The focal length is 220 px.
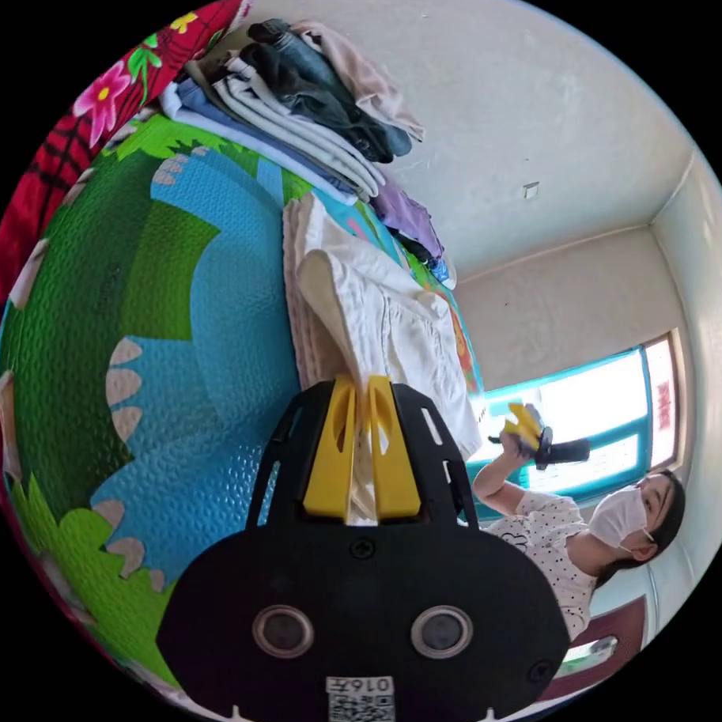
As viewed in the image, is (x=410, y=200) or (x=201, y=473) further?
(x=410, y=200)

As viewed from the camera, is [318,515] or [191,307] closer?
[318,515]

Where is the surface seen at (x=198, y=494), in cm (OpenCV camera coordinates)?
(-10.7, 8.5, 10.6)

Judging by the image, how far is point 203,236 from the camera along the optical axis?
0.17 m

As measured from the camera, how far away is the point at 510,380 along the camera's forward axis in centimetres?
214.3

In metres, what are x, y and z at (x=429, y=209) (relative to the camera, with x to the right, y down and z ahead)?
(0.408, -0.938, 1.155)

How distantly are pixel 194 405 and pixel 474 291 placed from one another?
2725 mm

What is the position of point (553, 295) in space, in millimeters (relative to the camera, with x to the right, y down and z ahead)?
(2047, -737, 1791)

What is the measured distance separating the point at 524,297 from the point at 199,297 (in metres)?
2.73

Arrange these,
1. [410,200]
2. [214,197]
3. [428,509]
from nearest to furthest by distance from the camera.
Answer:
[428,509] < [214,197] < [410,200]

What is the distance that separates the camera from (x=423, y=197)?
1050mm

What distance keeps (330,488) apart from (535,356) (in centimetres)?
268.3

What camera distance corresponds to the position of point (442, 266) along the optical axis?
1.13m

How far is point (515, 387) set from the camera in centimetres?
212.9

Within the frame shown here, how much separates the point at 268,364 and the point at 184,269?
11.4 centimetres

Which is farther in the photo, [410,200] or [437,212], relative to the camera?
[437,212]

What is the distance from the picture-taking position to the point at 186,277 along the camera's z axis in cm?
14.4

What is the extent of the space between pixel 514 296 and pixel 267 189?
8.524 ft

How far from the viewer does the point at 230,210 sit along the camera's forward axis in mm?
200

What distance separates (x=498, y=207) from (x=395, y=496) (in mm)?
1797

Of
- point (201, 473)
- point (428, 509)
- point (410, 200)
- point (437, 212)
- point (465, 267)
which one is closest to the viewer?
point (428, 509)

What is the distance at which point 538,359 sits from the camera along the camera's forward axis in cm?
194.3

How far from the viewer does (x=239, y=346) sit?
175mm
